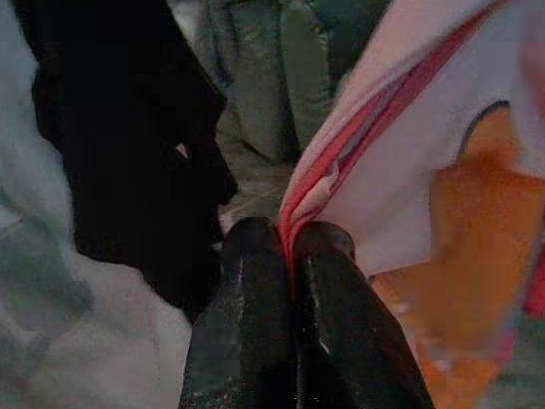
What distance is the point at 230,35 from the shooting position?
2.895 ft

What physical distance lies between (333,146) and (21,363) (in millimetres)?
377

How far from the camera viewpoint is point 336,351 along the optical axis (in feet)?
0.191

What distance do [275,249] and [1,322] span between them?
1.152ft

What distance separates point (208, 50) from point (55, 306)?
70.5cm

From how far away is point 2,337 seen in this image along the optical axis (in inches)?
12.80

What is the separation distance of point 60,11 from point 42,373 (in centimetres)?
30.7

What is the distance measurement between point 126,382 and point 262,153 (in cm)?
71.0

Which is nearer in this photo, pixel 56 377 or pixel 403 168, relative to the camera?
pixel 403 168

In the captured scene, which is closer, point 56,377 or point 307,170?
point 307,170

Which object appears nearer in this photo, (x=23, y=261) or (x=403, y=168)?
(x=403, y=168)

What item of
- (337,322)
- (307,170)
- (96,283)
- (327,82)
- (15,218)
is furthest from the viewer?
(327,82)

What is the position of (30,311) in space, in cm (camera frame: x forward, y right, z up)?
(35.7, -22.2, -9.8)

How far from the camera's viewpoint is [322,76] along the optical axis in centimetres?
69.6

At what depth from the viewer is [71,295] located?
405 millimetres

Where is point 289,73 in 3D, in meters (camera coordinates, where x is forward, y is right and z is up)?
(0.814, 0.033, 0.260)

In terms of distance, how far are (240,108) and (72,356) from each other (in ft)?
2.450

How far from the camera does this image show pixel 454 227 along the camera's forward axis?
13.7 centimetres

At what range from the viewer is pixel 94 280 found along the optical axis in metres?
0.437

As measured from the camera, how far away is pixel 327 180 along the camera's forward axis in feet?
0.278

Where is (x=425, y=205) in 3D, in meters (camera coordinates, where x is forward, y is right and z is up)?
(0.124, 0.046, 0.000)

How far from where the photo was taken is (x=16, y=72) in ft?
1.275

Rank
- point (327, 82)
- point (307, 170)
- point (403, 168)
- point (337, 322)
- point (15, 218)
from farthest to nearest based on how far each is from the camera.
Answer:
point (327, 82) > point (15, 218) > point (403, 168) > point (307, 170) > point (337, 322)
